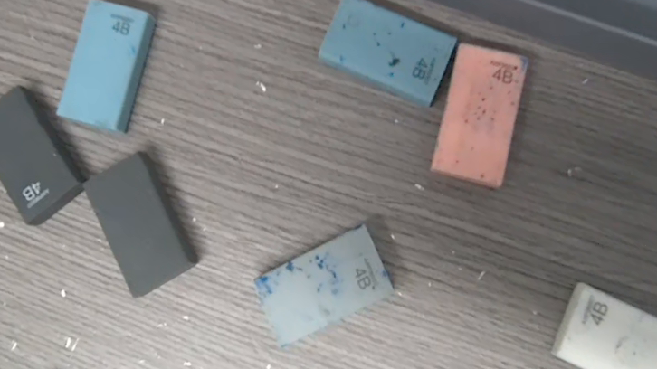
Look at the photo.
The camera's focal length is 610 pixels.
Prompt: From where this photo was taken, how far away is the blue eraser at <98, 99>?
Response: 0.23 m.

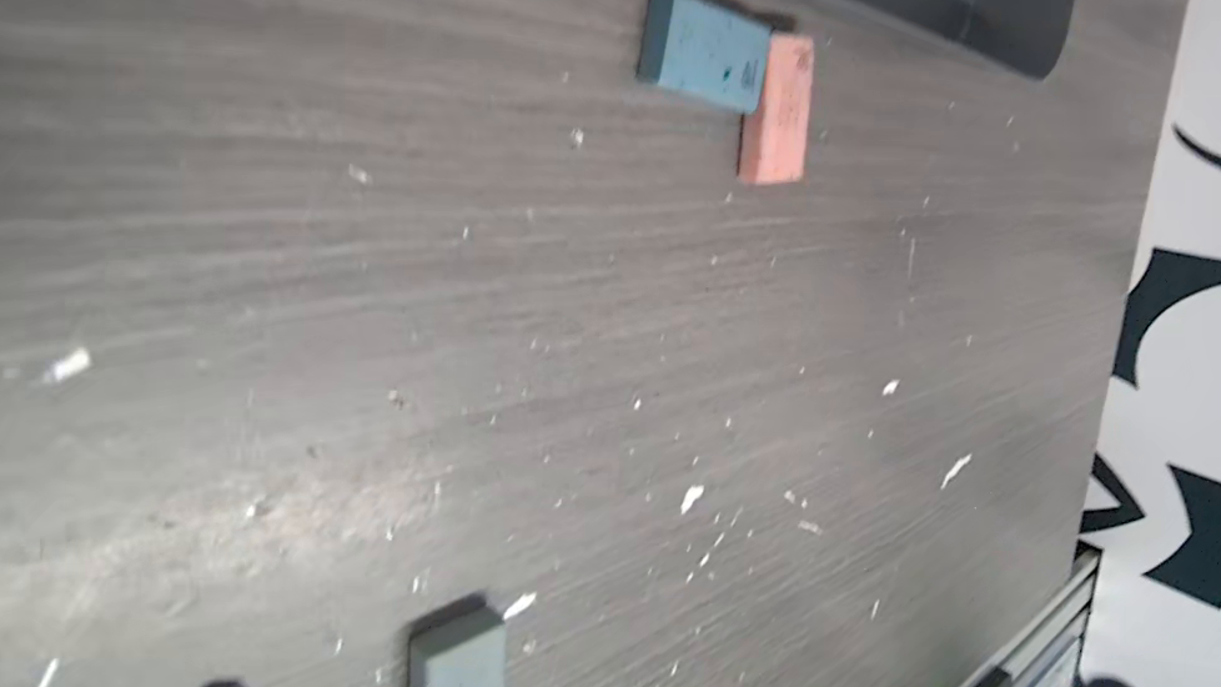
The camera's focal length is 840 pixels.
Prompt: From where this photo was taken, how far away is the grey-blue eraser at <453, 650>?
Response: 0.21 m.

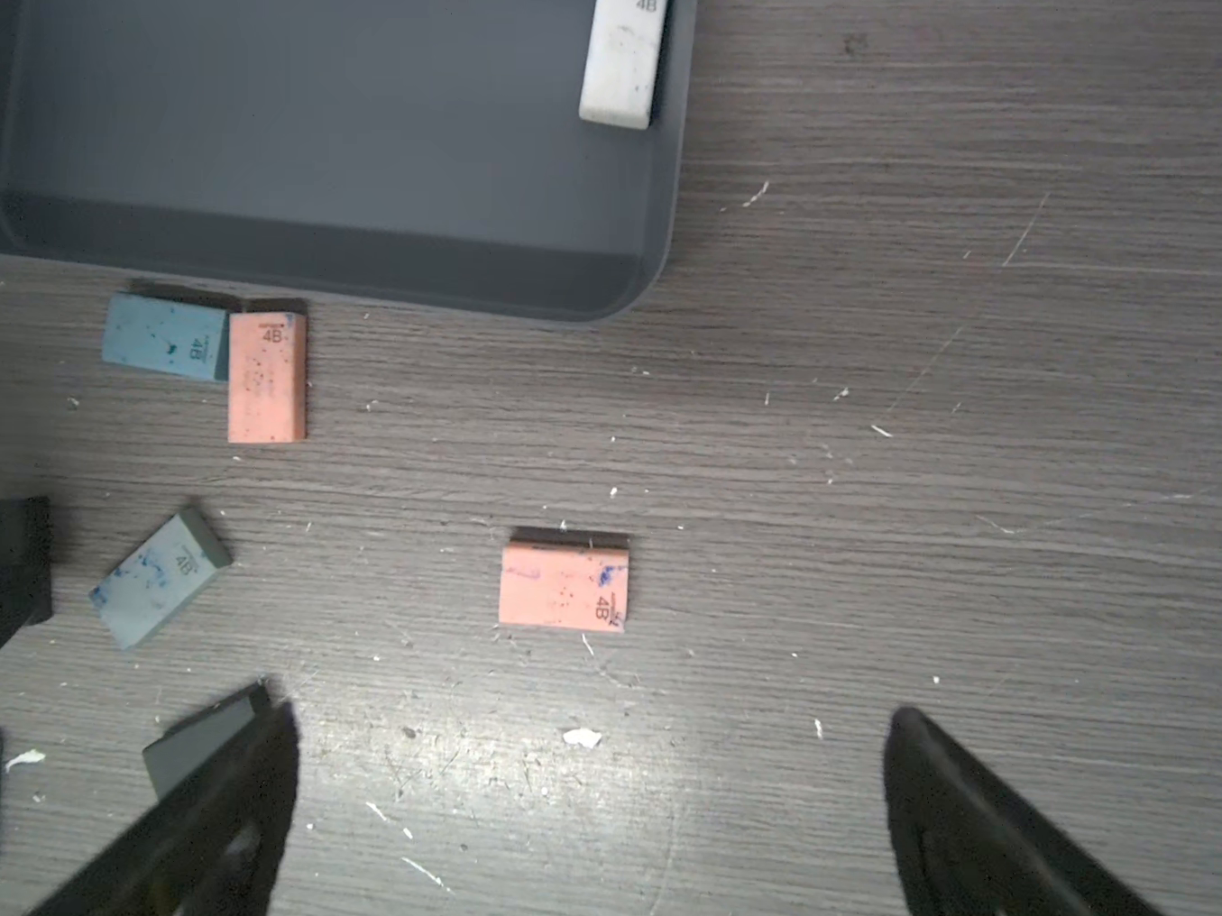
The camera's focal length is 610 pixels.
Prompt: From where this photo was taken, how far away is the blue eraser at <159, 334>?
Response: 0.22 m.

